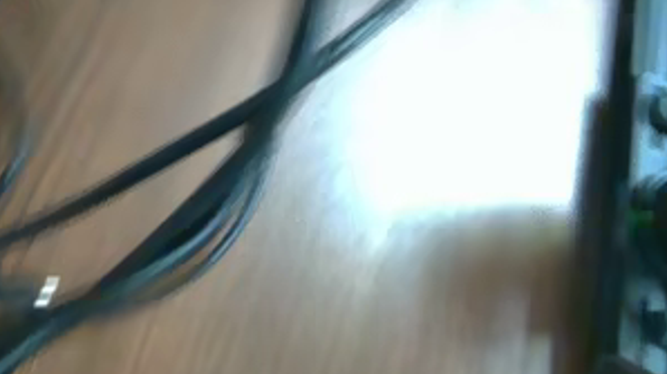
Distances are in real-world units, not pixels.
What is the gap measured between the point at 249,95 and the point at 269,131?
0.075 feet

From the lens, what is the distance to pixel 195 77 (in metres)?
0.389

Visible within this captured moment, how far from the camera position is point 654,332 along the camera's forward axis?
17.52 inches

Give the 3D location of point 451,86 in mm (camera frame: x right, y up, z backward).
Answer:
(71, 63, -460)

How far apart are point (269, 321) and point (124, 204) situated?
0.095m

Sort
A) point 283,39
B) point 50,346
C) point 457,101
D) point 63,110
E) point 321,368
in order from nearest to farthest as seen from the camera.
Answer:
point 50,346, point 63,110, point 321,368, point 283,39, point 457,101

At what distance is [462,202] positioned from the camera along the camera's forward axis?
1.454ft

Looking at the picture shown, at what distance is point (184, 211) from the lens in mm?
370

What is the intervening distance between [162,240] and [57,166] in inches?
2.52

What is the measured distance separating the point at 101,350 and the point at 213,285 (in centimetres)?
6.3

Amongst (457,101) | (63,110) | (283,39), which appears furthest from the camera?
(457,101)

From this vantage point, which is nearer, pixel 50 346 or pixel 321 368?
pixel 50 346

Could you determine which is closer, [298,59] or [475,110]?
[298,59]

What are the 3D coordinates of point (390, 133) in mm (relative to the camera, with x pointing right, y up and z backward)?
(32, 32, -433)

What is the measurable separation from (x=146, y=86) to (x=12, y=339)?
142 millimetres

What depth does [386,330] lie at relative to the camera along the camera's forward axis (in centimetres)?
40.4

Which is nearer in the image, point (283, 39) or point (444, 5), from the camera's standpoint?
point (283, 39)

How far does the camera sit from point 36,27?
35.8 cm

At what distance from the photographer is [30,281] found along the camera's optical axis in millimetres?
332

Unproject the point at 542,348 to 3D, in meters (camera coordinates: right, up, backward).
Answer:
(0.119, -0.092, -0.444)

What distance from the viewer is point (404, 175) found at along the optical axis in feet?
1.411

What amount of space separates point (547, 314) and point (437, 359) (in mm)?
80

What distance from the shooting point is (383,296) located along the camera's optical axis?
0.408 meters
